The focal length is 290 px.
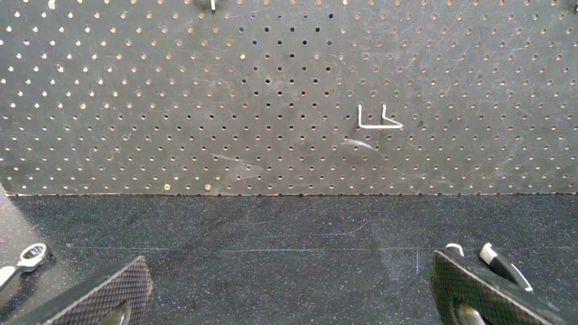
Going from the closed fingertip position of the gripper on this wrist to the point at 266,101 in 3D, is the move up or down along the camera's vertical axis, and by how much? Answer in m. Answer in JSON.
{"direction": "up", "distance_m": 0.104}

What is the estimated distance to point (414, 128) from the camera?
341 millimetres

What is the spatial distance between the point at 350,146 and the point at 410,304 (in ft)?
0.58

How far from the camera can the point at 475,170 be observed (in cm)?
36.5

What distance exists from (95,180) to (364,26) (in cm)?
36.1

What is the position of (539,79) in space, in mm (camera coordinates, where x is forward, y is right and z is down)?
(322, 284, -93)

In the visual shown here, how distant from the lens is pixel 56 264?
0.28m

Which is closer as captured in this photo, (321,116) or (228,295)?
(228,295)

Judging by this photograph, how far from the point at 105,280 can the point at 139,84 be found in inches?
11.14

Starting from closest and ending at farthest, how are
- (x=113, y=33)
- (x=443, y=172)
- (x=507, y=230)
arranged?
(x=113, y=33)
(x=507, y=230)
(x=443, y=172)

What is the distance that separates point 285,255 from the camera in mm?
291

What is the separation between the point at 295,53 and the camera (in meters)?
0.30

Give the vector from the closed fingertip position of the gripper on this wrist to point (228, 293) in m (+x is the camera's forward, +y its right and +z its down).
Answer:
(0.158, -0.047, 0.078)

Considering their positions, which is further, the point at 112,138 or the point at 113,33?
the point at 112,138

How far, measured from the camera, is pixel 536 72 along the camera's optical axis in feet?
1.04

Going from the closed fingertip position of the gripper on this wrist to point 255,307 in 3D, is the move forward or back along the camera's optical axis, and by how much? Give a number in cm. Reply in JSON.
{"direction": "forward", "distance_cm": 14.7}

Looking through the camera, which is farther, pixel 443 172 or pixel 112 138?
pixel 443 172

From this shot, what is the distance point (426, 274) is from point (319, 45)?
0.25m

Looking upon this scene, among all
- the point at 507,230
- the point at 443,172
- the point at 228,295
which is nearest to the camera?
the point at 228,295

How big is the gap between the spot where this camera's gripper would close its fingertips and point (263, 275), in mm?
188

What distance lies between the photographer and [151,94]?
1.047 feet

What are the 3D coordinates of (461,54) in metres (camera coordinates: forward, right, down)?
(0.308, 0.189, -0.115)

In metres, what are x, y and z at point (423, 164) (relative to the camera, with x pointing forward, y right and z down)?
(0.361, 0.173, 0.002)

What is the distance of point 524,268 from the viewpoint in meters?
0.28

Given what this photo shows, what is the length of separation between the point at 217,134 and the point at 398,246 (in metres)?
0.23

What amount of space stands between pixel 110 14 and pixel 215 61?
108mm

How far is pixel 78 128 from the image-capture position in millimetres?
334
